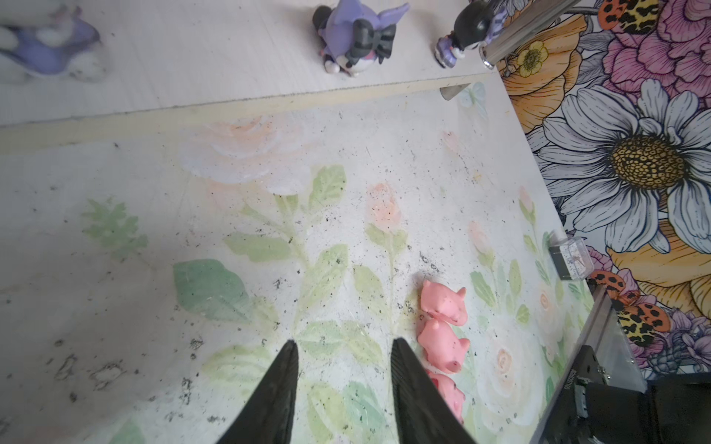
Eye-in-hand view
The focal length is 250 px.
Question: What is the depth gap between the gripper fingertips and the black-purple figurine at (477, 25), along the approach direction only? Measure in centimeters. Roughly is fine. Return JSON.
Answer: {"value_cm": 20}

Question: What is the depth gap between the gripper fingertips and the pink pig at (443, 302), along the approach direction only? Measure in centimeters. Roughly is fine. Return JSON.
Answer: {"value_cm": 10}

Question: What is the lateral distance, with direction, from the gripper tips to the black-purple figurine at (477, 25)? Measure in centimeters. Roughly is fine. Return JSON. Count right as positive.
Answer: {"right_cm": 12}

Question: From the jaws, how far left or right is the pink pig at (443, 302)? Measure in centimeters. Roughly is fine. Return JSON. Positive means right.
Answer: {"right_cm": 9}

